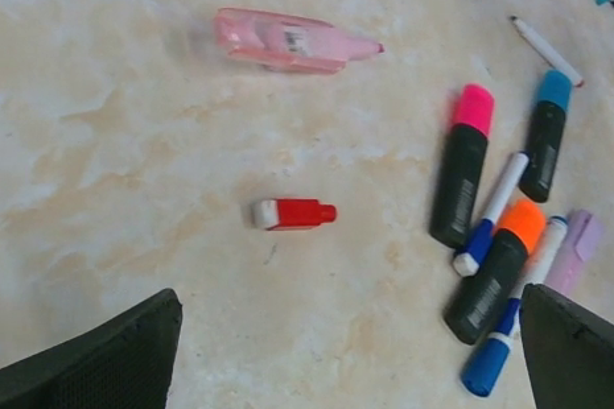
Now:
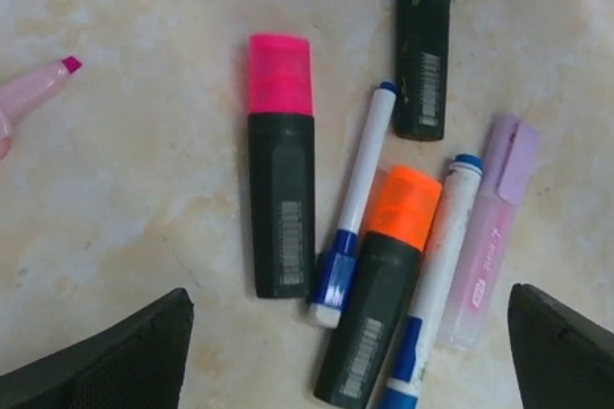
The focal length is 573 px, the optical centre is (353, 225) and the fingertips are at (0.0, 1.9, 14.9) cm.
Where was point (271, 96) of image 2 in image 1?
[470, 118]
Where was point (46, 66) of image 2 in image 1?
[371, 41]
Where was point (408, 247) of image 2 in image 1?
[524, 248]
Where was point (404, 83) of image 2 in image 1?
[534, 156]
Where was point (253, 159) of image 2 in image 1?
[452, 148]
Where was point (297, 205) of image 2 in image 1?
[472, 185]
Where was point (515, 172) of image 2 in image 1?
[587, 242]
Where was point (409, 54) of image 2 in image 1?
[540, 142]
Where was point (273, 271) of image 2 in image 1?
[448, 217]
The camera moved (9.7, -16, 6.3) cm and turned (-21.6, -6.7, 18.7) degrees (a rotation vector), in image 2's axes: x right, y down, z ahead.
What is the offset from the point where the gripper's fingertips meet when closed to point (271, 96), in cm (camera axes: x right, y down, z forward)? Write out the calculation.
Match in image 1: (470, 118)
Lens distortion: small
Corrected for the turn = (470, 118) rotated by (21.6, 6.7, -18.7) degrees = (479, -194)
Shift in y = -194 − 96 = -290 px
Pixels from centre = -194 − 225 = -419 px
Depth = (focal length × move down − pixels from centre × move ahead) ÷ shift = (573 × (-16) − (-419) × 6.3) ÷ (-290) = (-9168 − (-2639.7)) ÷ (-290) = -6528.3 ÷ (-290) = 22.5 cm
Right of the camera = (x − centre x) × depth ÷ focal length = (271 − 353) × 22.5 ÷ 573 = -3.2 cm
Down from the camera = (y − centre y) × depth ÷ focal length = (96 − 225) × 22.5 ÷ 573 = -5.1 cm
Offset = (right, down, depth) − fingertips = (-3.2, -5.1, 22.5) − (0.0, 1.9, 14.9) = (-3.2, -7.0, 7.6) cm
If I closed now, would that point be between the fingertips? no
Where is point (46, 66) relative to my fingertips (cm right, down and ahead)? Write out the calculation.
Match in image 1: (371, 41)
Lens distortion: small
Corrected for the turn = (371, 41) rotated by (21.6, 6.7, -18.7) degrees = (335, -250)
Shift in y = -250 − 66 = -316 px
Pixels from centre = -250 − 225 = -475 px
Depth = (focal length × move down − pixels from centre × move ahead) ÷ shift = (573 × (-16) − (-475) × 6.3) ÷ (-316) = (-9168 − (-2992.5)) ÷ (-316) = -6175.5 ÷ (-316) = 19.5 cm
Right of the camera = (x − centre x) × depth ÷ focal length = (46 − 353) × 19.5 ÷ 573 = -10.4 cm
Down from the camera = (y − centre y) × depth ÷ focal length = (66 − 225) × 19.5 ÷ 573 = -5.4 cm
Offset = (right, down, depth) − fingertips = (-10.4, -5.4, 19.5) − (0.0, 1.9, 14.9) = (-10.4, -7.3, 4.6) cm
If I closed now, would that point be between the fingertips? no
